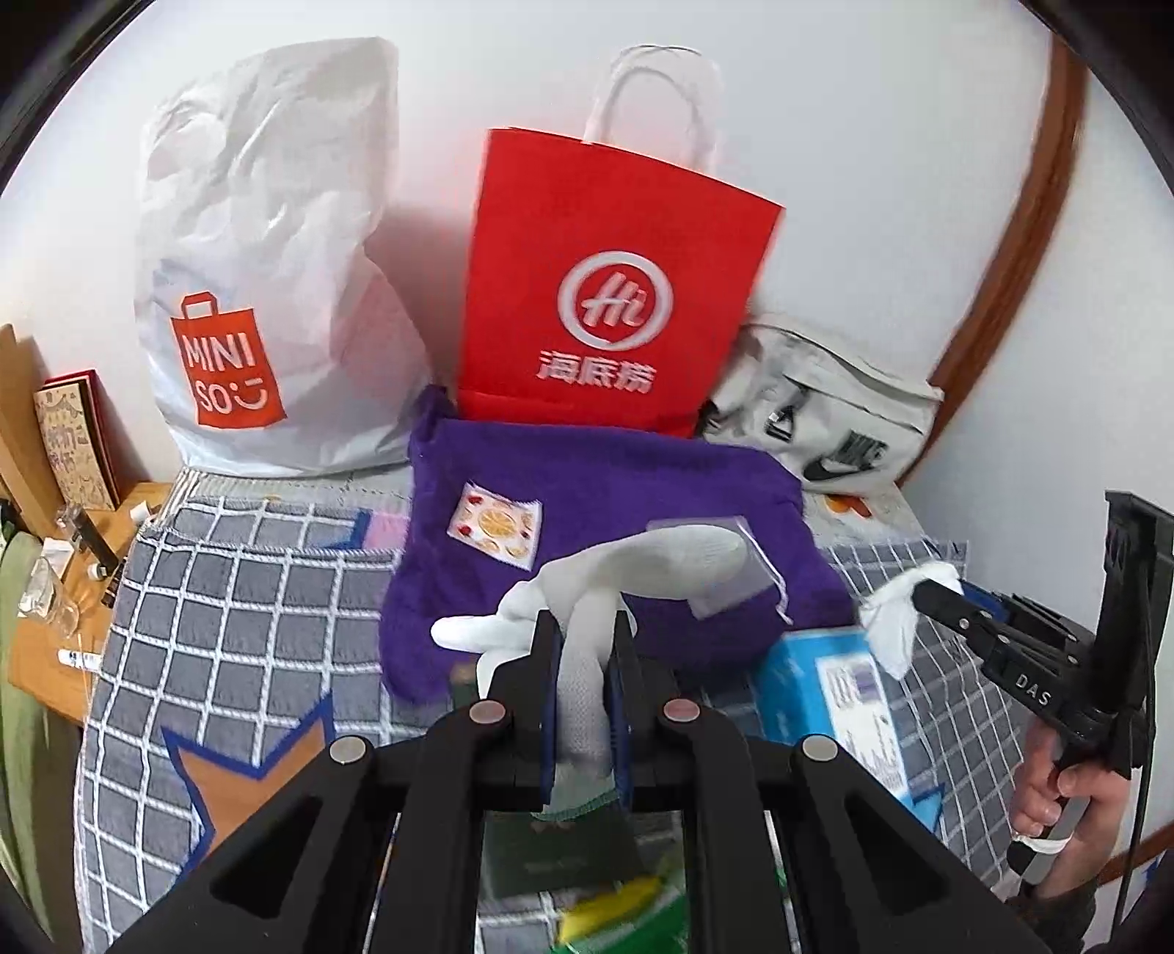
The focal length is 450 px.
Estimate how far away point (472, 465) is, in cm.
35.9
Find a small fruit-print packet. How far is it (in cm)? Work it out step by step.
Position in the image: (503, 528)
Opposite edges: (454, 514), (537, 537)
Span in pixels = sqrt((537 - 454)^2 + (537 - 514)^2) = 86 px
Real span: about 6.5 cm
Distance from the camera = focal length * real span / span in pixels = 450 * 6.5 / 86 = 34.0 cm
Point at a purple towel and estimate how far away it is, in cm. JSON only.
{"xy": [601, 481], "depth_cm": 39.7}
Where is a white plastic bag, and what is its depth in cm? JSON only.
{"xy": [287, 359], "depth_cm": 22.0}
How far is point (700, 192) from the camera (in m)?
0.26
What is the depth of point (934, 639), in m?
0.37
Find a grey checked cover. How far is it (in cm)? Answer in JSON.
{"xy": [238, 621], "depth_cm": 23.6}
